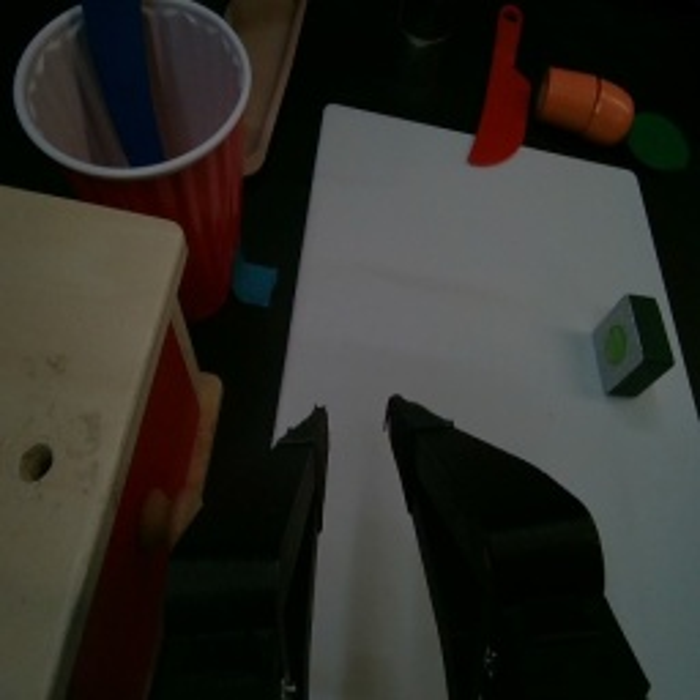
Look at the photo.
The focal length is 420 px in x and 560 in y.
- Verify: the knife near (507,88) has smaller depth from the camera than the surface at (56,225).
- no
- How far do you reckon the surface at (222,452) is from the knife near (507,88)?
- 323 millimeters
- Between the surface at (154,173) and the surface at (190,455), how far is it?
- 107 millimeters
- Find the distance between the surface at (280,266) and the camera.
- 273 millimeters
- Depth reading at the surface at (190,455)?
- 217 millimeters
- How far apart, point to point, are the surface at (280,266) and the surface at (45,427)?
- 167 millimeters
